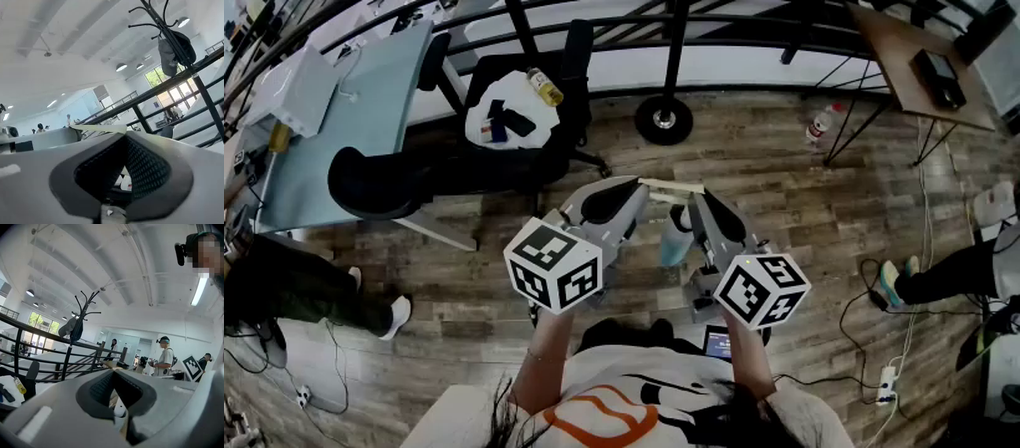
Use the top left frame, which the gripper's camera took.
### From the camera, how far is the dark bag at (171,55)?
65.3 cm.

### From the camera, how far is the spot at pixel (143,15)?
339.5 cm.

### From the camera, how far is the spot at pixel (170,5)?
305.8 cm.

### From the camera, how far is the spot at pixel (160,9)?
322.5 cm.

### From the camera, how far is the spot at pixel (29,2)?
154.0 cm.

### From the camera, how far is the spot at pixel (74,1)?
202.9 cm.

